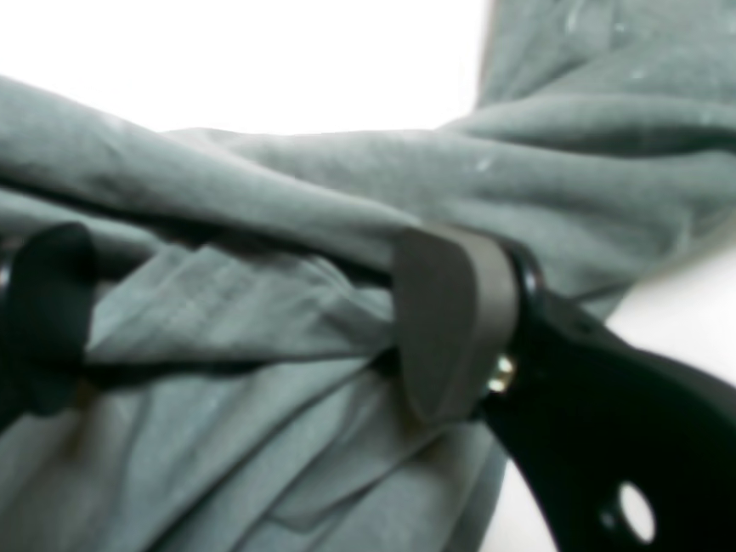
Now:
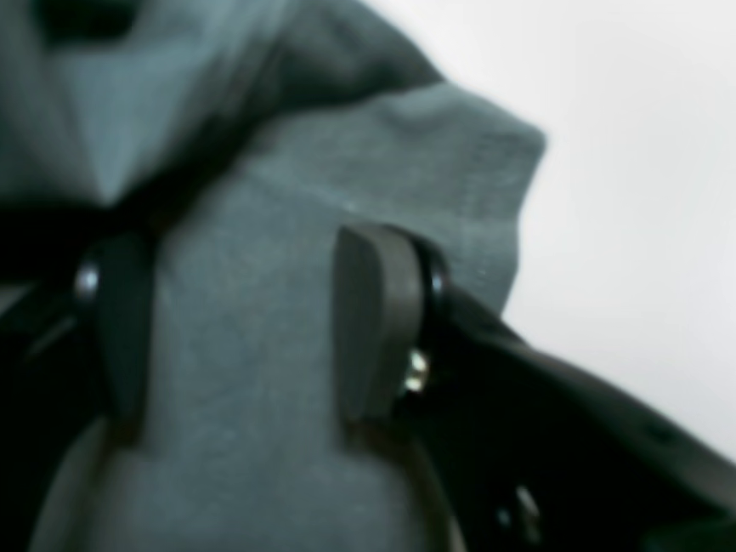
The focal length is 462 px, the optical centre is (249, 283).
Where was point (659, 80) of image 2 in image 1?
out of view
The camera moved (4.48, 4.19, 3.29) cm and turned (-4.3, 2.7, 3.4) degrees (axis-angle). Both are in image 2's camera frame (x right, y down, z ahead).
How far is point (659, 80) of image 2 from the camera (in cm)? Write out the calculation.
Same point in image 1: out of view, so can't triangulate
Depth by eye ≈ 12.2 cm
